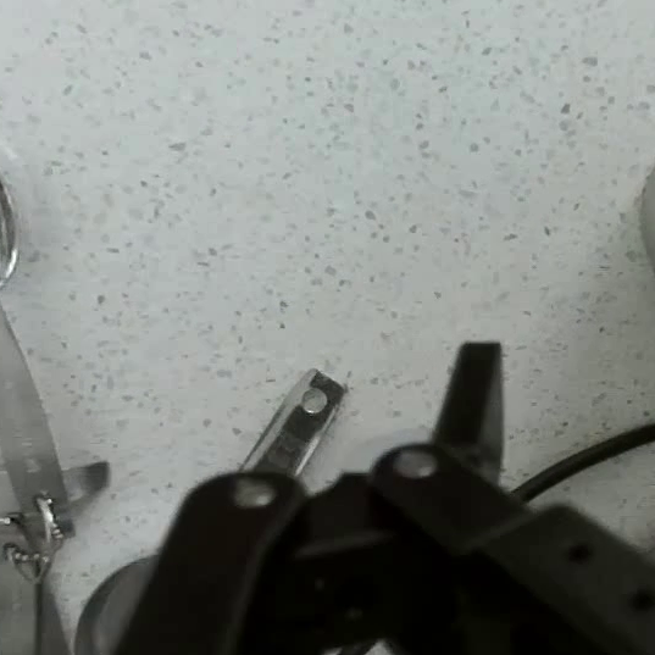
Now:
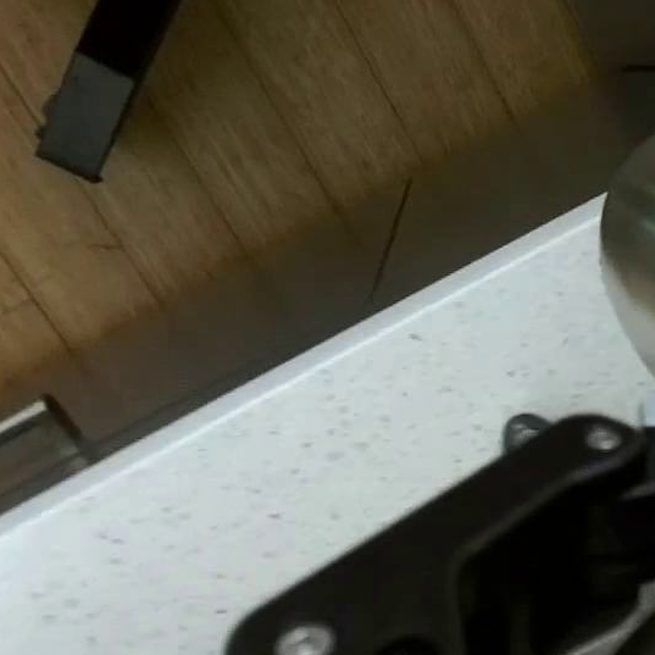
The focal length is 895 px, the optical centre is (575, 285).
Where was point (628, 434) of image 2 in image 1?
on the gripper
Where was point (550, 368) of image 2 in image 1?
[39, 114]
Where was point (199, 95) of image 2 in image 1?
out of view
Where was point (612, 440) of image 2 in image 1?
on the gripper
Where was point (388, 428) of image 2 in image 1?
out of view
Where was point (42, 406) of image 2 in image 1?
out of view
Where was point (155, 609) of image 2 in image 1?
out of view
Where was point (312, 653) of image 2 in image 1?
on the gripper
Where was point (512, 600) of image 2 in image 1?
on the gripper
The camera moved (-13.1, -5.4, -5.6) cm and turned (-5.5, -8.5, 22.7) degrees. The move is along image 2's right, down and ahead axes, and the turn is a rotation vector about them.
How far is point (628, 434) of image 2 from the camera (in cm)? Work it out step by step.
Same point in image 1: it moves with the camera, so can't triangulate
Depth by eye ≈ 12.2 cm
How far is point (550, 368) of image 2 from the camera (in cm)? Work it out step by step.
Same point in image 1: (39, 114)
Lens distortion: small
With the camera's turn undone = (39, 114) rotated by (5.5, 8.5, -22.7) degrees = (160, 225)
Parallax in x = 160 - 550 = -390 px
Pixels from centre = 160 - 575 = -415 px
Depth = (focal length · move right - pixels from centre · move ahead) / parallax = (895 · (-13.1) - (-415) · (-5.6)) / (-390) = (-11724.5 - 2324) / (-390) = -14048.5 / (-390) = 36.0 cm
